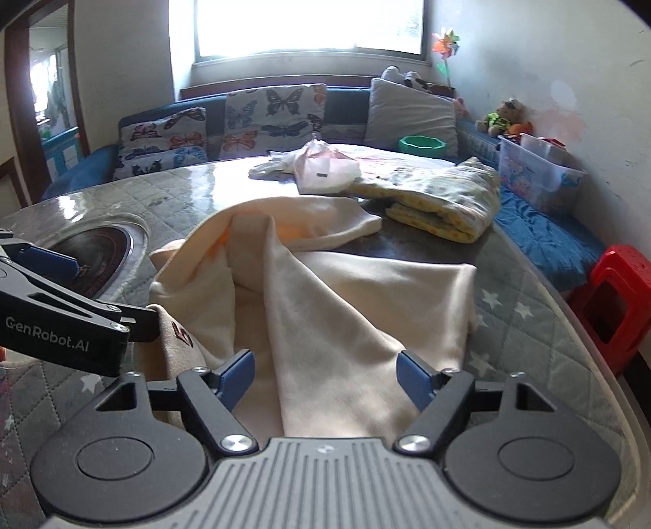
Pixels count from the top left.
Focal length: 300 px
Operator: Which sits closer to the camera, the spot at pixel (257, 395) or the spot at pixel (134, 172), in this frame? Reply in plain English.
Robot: Should be the spot at pixel (257, 395).
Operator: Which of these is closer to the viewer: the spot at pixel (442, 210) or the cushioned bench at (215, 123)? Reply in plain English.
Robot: The spot at pixel (442, 210), I think.
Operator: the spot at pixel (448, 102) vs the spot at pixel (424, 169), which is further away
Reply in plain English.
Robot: The spot at pixel (448, 102), it's more distant.
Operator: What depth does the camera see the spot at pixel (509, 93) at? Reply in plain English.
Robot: The depth is 1.35m.
